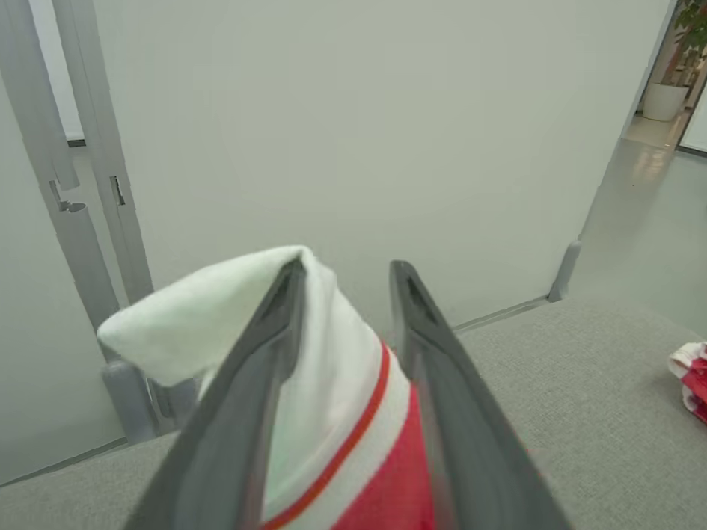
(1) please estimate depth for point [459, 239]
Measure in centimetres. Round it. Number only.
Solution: 72
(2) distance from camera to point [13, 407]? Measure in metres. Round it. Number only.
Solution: 0.45
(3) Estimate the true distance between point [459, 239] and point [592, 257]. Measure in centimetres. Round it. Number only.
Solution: 136
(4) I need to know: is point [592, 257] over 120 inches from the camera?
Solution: No.
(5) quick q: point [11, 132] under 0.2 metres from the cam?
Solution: No.
